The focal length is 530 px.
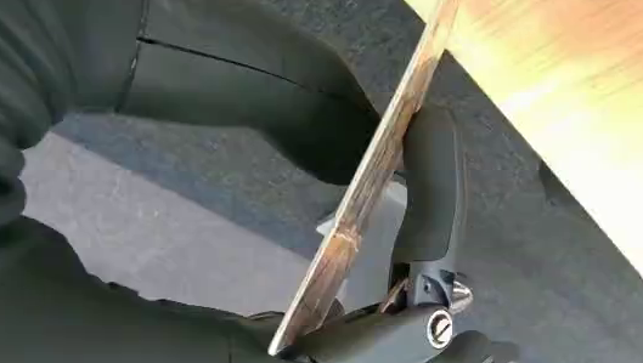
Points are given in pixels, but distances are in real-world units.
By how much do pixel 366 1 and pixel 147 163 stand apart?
0.719 meters

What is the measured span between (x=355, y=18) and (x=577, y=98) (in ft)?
2.879

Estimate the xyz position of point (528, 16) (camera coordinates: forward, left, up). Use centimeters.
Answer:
(19.2, -7.7, 6.2)

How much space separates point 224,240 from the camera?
65.78 inches

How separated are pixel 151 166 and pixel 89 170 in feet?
0.542

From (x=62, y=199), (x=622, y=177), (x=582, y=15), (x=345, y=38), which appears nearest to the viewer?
(x=582, y=15)

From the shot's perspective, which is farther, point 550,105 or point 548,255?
point 548,255

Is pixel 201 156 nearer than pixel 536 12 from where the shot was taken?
No

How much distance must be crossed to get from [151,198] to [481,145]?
2.984 ft

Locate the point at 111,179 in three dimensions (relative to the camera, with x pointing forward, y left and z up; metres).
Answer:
(1.468, 0.550, 0.004)

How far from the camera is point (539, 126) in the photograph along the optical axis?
0.233 metres

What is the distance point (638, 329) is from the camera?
2040 millimetres

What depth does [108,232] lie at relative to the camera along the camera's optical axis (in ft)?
5.470

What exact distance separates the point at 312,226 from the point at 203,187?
33.5 cm

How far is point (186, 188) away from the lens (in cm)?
148.2

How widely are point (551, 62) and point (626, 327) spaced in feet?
7.459

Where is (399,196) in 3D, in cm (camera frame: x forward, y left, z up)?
(139.5, -21.1, -4.0)

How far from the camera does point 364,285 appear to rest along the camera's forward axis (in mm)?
1307

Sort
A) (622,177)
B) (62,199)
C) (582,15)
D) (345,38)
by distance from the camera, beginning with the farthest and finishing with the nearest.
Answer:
(62,199) → (345,38) → (622,177) → (582,15)

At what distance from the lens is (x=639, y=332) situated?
2.067 m

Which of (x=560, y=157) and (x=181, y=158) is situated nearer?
(x=560, y=157)

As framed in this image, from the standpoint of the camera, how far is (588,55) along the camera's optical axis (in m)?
0.202

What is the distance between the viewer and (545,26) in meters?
0.194
